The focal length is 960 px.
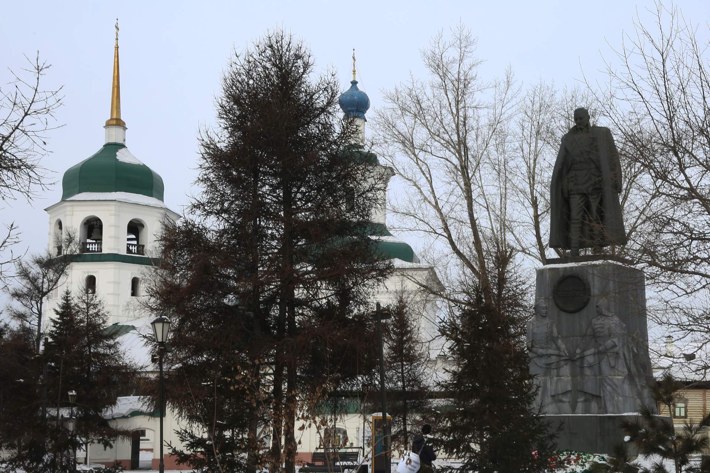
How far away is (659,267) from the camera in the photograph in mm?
9562

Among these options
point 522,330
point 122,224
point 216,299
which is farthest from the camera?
point 122,224

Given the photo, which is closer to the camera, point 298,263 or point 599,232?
point 599,232

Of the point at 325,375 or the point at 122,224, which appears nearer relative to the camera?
the point at 325,375

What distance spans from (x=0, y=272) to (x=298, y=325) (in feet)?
28.3

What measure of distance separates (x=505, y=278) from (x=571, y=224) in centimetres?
747

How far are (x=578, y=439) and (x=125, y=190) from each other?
40.2 m

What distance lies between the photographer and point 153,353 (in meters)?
21.9

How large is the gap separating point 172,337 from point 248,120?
4.56 m

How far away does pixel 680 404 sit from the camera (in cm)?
4216

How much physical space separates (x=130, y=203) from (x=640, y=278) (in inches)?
1609

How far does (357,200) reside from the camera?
19.3 metres

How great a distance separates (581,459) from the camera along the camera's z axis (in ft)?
37.7

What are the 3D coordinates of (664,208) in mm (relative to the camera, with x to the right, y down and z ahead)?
(3314, -305, 10289)

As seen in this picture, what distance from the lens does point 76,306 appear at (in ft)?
83.7

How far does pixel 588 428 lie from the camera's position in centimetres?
1202

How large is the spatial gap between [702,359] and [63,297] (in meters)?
18.6

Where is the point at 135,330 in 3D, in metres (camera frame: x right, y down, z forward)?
(-9.96, 4.25, 43.66)

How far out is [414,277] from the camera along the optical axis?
84.6ft

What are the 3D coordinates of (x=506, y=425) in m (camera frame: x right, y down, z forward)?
(1.72, 2.14, 10.89)

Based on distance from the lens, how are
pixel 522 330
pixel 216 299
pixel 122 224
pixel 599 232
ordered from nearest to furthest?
pixel 599 232 → pixel 522 330 → pixel 216 299 → pixel 122 224

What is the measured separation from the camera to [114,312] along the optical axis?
1933 inches

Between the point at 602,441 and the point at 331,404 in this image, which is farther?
the point at 331,404
